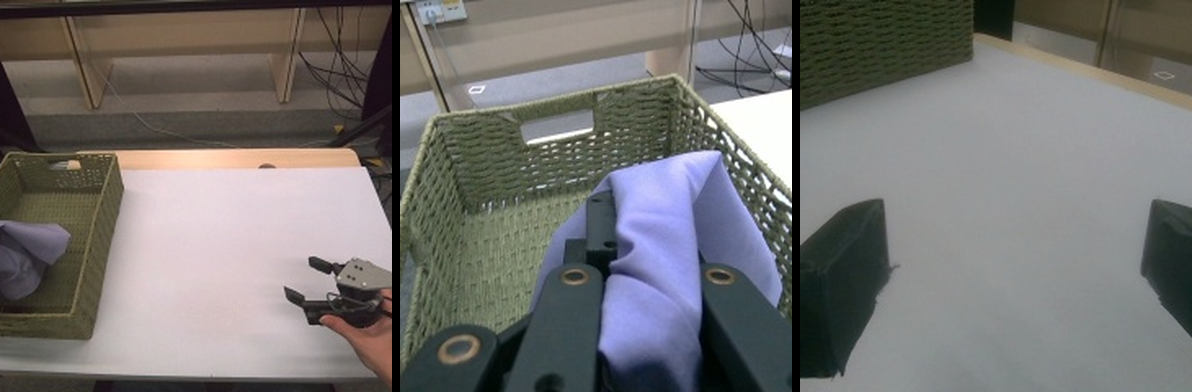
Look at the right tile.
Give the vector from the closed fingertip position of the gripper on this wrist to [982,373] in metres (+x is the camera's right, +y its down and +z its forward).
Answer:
(-0.012, 0.081, 0.062)

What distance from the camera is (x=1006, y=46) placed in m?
0.617

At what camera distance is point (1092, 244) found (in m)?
0.244

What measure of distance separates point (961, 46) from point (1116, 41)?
144.0cm

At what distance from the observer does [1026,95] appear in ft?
1.418

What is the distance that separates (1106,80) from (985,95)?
0.662ft

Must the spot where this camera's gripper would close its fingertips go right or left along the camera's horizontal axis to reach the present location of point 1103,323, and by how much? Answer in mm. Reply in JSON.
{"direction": "right", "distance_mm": 54}

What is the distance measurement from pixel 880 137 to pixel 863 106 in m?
0.081

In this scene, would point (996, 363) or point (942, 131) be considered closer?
point (996, 363)

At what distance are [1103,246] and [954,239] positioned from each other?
0.101 meters

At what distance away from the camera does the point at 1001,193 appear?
0.285 meters

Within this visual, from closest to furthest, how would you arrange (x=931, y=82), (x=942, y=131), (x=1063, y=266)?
(x=1063, y=266)
(x=942, y=131)
(x=931, y=82)

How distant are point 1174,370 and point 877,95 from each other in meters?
0.399

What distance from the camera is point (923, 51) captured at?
0.462 metres

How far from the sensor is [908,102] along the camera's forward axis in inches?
16.19

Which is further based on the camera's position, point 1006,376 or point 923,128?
point 923,128

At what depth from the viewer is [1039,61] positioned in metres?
0.526

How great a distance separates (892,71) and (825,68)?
0.083 m

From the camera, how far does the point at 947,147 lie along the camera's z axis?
1.100 feet

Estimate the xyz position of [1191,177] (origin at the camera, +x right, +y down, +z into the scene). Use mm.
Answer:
(165, -16, 306)

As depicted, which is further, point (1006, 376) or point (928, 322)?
point (928, 322)

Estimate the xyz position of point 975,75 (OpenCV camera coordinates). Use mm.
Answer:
(-28, -162, 477)

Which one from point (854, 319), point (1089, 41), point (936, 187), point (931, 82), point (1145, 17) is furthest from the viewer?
point (1089, 41)

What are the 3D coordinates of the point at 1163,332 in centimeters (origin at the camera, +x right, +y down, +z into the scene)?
(9.0, 7.4, 19.4)

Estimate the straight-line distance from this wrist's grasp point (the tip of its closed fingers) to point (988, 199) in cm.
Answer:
16.5

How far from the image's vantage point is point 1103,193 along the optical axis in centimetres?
28.7

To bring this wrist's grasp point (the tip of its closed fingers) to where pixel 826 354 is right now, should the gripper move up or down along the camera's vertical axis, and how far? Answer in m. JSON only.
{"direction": "down", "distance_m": 0.024}
